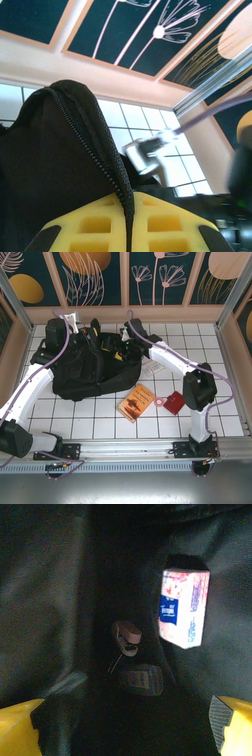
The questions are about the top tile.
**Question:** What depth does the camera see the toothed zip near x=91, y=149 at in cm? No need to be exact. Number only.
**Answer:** 10

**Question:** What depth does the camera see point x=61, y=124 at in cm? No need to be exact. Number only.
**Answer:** 12

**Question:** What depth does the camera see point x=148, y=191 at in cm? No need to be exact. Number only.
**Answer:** 17

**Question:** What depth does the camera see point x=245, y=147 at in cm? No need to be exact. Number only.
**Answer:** 17

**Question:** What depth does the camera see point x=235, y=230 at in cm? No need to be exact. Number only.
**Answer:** 18

